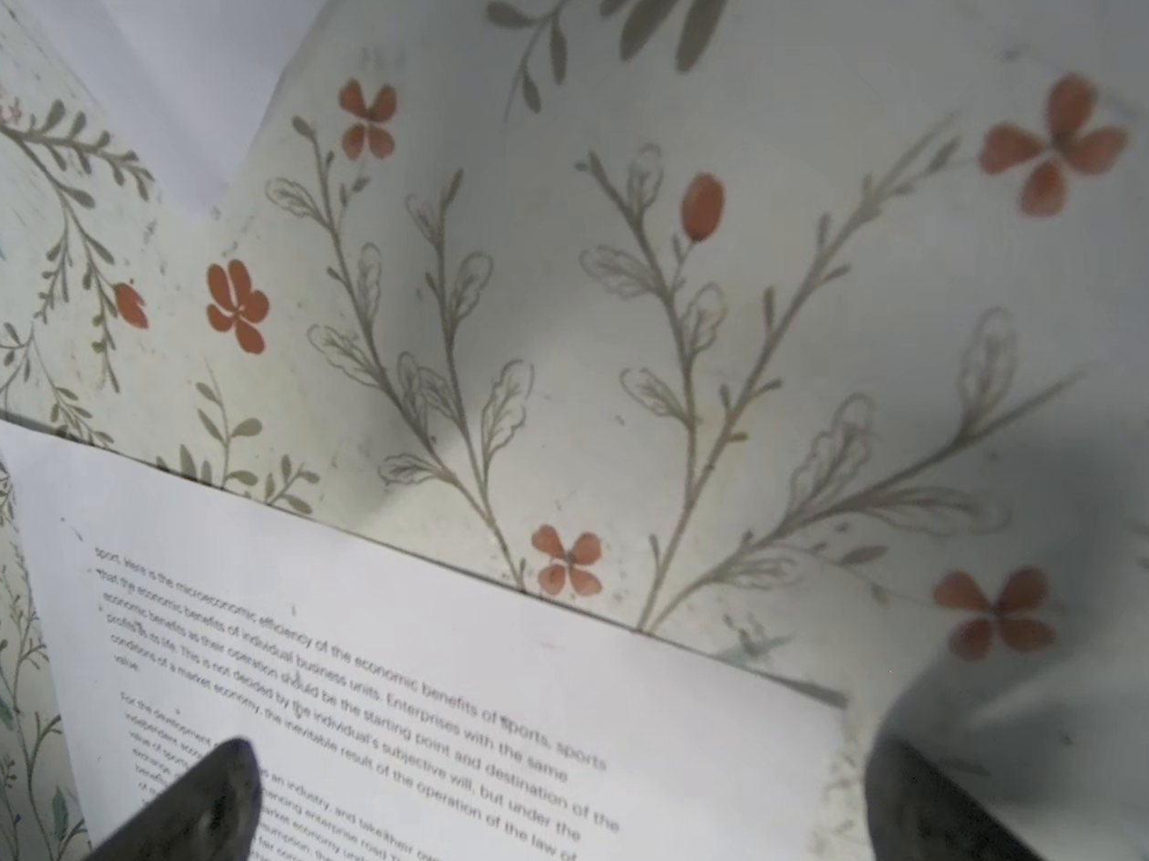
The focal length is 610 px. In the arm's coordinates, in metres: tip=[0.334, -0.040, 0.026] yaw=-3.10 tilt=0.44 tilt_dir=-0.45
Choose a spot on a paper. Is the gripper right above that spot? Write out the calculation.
Paper: at (545, 794)
Going straight down, the gripper lands at: (599, 696)
Offset right in the picture ≈ -0.012 m
Offset up in the picture ≈ -0.026 m
Picture right, in the arm's axes = (cos(yaw), sin(yaw)) = (cos(-3.10), sin(-3.10)) = (-0.999, -0.042)
Picture up, in the arm's axes = (-sin(yaw), cos(yaw)) = (0.042, -0.999)
Move = offset right × picture right + offset up × picture up = -0.012 × (-0.999, -0.042) + (-0.026) × (0.042, -0.999) = (0.011, 0.026) m
Goal = tip + move = (0.334, -0.040) + (0.011, 0.026) = (0.345, -0.014) m
Distance to move = √(0.011² + 0.026²) = 0.028 m
Lined up (within 0.02 m)? 0.028 ≥ 0.02, so no
